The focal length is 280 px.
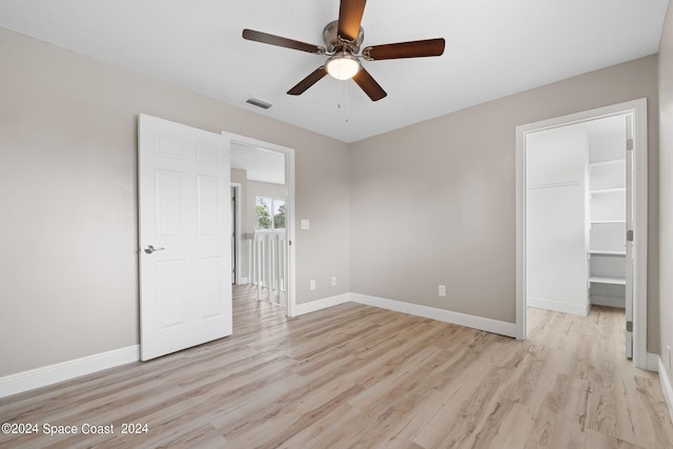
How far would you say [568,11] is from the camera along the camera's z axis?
182 centimetres

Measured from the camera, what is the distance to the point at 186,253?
271 centimetres

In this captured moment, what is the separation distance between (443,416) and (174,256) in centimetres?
253

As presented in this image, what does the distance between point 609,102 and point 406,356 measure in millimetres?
2847

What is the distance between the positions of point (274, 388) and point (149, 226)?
1746 millimetres

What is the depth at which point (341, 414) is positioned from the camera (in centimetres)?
172

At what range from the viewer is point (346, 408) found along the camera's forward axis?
1.79m

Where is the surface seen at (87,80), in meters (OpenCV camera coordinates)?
(-2.02, -1.17, 2.26)

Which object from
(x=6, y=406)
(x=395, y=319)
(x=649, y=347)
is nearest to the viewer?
(x=6, y=406)

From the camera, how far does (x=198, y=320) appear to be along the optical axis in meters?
2.77

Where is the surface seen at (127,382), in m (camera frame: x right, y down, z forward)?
(-1.58, 1.20, 2.11)

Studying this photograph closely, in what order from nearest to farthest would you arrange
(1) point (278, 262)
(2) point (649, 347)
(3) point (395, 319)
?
(2) point (649, 347), (3) point (395, 319), (1) point (278, 262)

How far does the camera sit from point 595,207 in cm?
440

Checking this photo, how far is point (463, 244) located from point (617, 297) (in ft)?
8.86

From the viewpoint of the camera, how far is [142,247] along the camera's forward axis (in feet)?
7.97

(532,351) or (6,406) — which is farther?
(532,351)

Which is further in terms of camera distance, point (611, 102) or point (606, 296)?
point (606, 296)

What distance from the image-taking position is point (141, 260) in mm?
2424

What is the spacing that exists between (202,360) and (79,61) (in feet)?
8.75

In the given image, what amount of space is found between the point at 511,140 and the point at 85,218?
401cm

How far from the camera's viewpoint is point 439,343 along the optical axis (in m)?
2.79

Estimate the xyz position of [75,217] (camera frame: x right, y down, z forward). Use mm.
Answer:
(-2051, -58, 2186)

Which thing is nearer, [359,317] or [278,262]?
[359,317]
